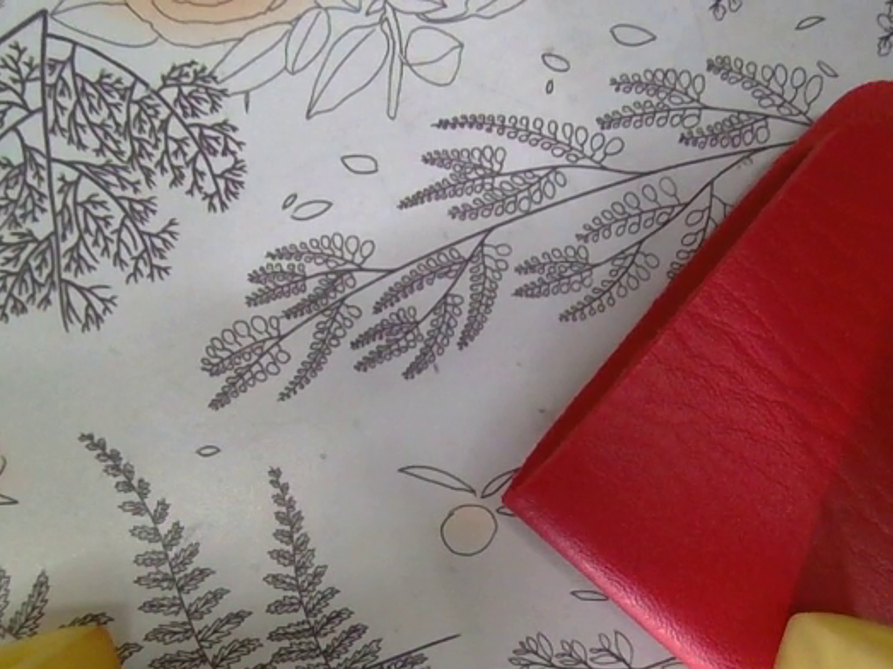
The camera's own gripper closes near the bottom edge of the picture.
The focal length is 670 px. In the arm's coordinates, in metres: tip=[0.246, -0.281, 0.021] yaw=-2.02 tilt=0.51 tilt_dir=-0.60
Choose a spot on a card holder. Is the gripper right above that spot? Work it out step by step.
Card holder: pixel (789, 446)
Going straight down, the gripper lands at: (444, 638)
Error right in the picture ≈ 0.046 m
Error up in the picture ≈ 0.028 m
Picture right, in the arm's axes = (cos(yaw), sin(yaw)) = (cos(-2.02), sin(-2.02)) = (-0.434, -0.901)
Picture up, in the arm's axes = (-sin(yaw), cos(yaw)) = (0.901, -0.434)
Move = error right × picture right + error up × picture up = 0.046 × (-0.434, -0.901) + 0.028 × (0.901, -0.434) = (0.005, -0.054) m
Goal = tip + move = (0.246, -0.281) + (0.005, -0.054) = (0.251, -0.335) m
Distance to move = √(0.005² + (-0.054)²) = 0.054 m
Lined up (within 0.02 m)? 0.054 ≥ 0.02, so no
